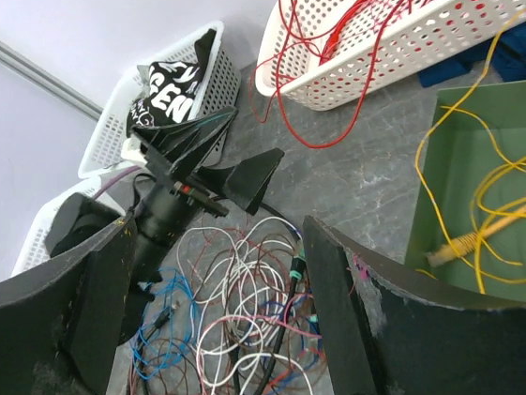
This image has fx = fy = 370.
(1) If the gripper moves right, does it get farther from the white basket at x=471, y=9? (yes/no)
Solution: no
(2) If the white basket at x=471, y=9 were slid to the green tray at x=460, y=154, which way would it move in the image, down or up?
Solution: down
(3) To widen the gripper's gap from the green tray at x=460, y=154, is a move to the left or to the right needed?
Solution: left
